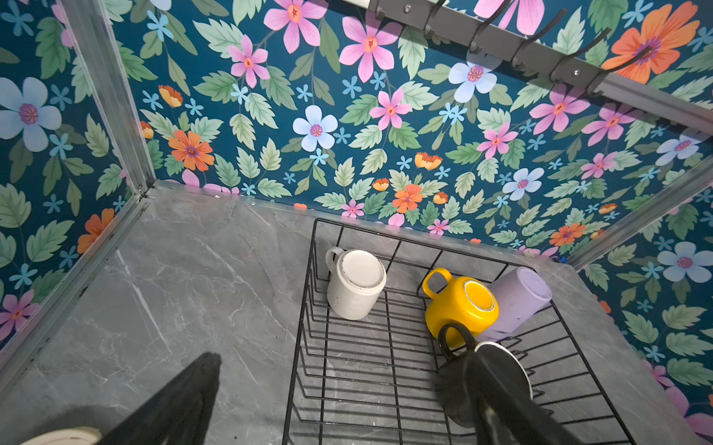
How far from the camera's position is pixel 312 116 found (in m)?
0.48

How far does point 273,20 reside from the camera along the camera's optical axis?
382 mm

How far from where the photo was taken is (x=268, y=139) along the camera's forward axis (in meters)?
0.51

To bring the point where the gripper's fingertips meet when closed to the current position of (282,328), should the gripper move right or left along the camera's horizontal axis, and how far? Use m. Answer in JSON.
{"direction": "left", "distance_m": 0.096}

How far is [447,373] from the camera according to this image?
36.6 cm

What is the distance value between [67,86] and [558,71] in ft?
2.48

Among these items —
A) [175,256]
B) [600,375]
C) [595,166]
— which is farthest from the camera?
[595,166]

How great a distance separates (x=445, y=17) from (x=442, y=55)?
0.07 m

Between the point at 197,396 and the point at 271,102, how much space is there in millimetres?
475

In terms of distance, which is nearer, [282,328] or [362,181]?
[282,328]

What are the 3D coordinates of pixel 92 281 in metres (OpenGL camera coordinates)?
(-0.385, -0.081, -0.383)

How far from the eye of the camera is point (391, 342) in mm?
418

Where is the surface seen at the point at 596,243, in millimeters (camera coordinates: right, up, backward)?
(730, -49, -711)

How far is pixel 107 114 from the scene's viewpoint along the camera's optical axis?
0.44m

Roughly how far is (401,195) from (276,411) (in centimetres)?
47.1

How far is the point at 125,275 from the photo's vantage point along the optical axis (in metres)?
0.40

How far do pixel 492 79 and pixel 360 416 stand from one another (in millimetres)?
560

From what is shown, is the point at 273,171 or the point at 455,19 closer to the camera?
the point at 455,19

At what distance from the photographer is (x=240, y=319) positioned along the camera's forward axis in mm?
399

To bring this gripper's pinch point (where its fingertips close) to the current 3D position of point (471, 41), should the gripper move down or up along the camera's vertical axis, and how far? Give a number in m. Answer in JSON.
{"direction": "up", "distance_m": 0.305}

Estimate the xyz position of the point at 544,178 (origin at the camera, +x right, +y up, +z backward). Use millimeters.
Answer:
(474, 102, -581)

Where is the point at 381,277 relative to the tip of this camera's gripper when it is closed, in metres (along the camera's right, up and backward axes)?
(0.062, -0.027, -0.296)

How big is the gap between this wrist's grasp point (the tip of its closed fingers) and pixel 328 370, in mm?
332

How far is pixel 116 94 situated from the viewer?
42.6 centimetres

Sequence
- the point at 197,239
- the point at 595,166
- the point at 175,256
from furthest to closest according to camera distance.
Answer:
the point at 595,166
the point at 197,239
the point at 175,256

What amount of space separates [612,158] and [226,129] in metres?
0.83

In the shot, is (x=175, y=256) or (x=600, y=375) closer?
(x=175, y=256)
